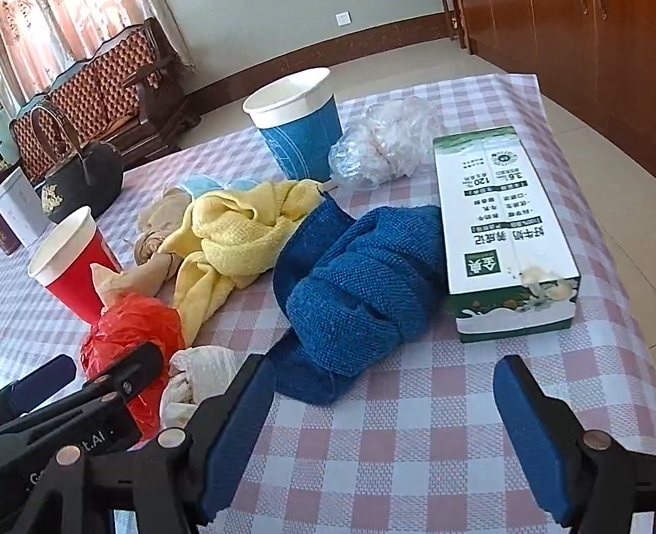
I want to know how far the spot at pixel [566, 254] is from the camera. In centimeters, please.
13.4
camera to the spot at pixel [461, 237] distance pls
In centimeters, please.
16.1
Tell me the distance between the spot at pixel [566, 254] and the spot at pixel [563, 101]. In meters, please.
1.365
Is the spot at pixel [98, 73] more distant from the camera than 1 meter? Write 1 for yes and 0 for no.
1
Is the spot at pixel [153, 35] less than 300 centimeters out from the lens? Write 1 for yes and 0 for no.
1
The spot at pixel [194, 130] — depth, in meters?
2.354
